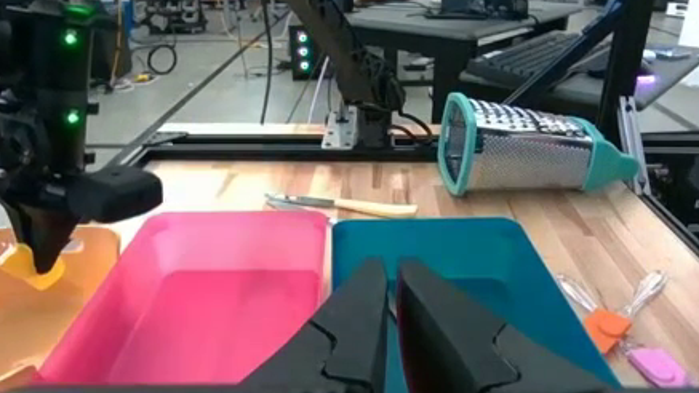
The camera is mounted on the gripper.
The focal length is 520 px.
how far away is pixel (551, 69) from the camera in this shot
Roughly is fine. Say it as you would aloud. Eighty-two centimetres
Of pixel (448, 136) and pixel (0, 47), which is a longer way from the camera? Pixel (448, 136)
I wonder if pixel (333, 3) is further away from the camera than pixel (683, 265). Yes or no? Yes
